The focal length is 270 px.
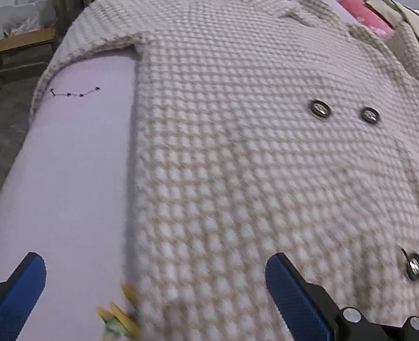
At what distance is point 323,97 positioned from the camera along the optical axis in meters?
0.300

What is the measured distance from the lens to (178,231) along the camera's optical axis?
0.179 meters

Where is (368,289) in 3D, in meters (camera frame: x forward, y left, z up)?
(0.162, -0.122, -0.082)

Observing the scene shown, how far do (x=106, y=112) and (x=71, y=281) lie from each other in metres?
0.156

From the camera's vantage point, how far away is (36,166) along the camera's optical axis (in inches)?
7.71

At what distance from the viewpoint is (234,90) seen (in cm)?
27.9

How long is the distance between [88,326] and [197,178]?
132 mm

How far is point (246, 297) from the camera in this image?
6.21 inches

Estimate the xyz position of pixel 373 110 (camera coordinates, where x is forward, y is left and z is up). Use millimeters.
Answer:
(296, -212, 76)

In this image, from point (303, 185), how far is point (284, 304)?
0.425ft

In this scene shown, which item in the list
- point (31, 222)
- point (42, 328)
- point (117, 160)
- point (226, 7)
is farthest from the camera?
point (226, 7)

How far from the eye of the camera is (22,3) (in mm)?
1083

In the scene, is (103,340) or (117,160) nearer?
(103,340)

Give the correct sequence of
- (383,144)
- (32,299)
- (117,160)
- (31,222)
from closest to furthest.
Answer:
(32,299) → (31,222) → (117,160) → (383,144)

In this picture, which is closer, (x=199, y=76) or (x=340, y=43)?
(x=199, y=76)

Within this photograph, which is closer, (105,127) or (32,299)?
(32,299)

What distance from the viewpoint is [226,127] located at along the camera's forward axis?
24.0 cm

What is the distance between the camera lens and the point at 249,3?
436 millimetres

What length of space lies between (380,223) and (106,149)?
23.5 centimetres

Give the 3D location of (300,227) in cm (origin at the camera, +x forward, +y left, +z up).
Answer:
(18.3, -6.5, -3.9)

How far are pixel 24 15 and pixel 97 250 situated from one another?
1442 mm

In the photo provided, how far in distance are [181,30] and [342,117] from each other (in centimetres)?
22.7

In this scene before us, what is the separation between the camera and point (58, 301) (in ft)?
0.485
